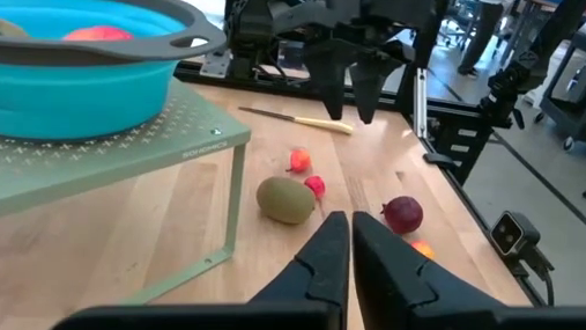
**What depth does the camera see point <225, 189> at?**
Approximately 49.8 cm.

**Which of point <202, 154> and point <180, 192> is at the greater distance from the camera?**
Point <180, 192>.

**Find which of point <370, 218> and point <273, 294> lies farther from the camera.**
Point <370, 218> is further.

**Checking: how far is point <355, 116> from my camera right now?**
Depth: 77.6 cm.

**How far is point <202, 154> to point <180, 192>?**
I'd say 19.6 cm.

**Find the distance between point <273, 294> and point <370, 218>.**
Best guess: 4.4 cm.

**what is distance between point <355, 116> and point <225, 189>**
Roughly 37.8 cm in a straight line.

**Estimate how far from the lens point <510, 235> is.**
Point <510, 235> sits about 46.2 cm away.

